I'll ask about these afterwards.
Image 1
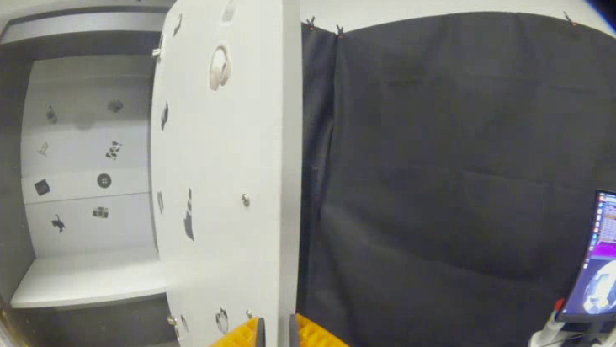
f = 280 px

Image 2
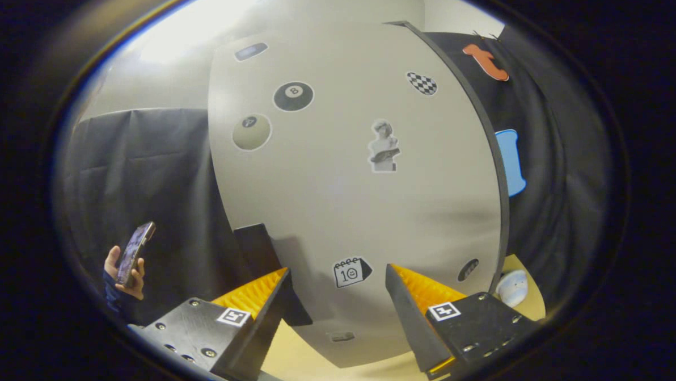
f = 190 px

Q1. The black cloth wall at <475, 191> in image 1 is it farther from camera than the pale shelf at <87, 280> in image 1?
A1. Yep

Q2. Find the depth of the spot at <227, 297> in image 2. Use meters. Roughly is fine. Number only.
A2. 0.08

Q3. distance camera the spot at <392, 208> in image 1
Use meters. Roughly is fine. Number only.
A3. 1.08

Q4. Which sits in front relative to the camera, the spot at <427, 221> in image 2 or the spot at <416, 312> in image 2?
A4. spot at <416, 312> in image 2

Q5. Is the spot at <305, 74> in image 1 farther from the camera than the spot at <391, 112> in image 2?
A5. Yep

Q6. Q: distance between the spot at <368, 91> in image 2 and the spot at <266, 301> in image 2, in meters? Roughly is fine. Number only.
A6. 0.22

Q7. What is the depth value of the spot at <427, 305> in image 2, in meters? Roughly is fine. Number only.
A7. 0.08

